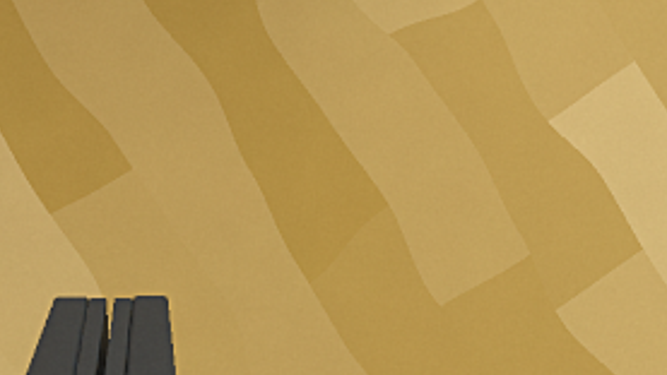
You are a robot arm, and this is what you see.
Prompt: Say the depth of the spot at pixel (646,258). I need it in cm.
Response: Close to 19.9cm.

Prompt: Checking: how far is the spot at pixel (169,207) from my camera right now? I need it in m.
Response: That's 0.183m.

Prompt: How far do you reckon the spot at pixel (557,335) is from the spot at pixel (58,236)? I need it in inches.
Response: Estimated: 3.5in.

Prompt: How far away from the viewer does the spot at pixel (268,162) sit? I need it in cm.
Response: It's roughly 18.7cm from the lens.

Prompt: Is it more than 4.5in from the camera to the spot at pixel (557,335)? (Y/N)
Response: Y

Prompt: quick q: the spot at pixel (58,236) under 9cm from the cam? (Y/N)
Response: N

